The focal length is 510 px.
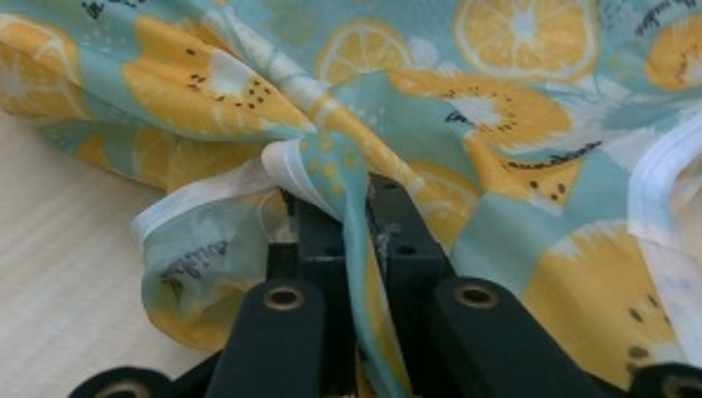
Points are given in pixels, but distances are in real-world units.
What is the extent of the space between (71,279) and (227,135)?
2.62 inches

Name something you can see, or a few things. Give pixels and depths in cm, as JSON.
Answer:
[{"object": "bag", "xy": [514, 38], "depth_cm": 18.8}]

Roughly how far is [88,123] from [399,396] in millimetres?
114

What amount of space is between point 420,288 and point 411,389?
0.049ft

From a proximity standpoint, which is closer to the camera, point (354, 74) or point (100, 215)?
point (100, 215)

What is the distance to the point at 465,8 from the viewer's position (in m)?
0.184

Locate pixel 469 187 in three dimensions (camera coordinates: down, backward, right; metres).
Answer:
(-0.003, -0.135, 0.030)

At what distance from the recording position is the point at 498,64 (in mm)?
185

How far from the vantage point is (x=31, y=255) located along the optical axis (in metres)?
0.135

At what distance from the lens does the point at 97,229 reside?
0.143m

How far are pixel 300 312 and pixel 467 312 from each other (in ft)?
0.072

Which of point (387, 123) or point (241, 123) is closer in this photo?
point (241, 123)

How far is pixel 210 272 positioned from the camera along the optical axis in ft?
0.336

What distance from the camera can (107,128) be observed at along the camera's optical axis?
0.451 ft

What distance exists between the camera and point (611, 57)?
19.4 cm

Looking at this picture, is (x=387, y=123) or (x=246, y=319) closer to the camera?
(x=246, y=319)

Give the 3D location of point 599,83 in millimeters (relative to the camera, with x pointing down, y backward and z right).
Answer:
(-41, -189, 88)

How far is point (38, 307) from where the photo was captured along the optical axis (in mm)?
130
